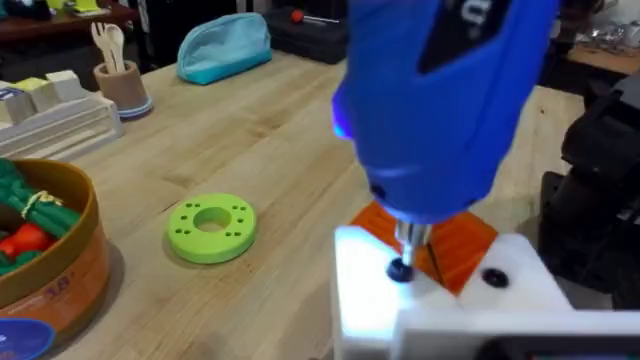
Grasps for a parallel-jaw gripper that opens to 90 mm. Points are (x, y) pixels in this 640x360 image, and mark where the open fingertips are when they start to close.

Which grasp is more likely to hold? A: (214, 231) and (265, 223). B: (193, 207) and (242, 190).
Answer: A

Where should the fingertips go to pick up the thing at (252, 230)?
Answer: [[165, 257], [209, 230]]

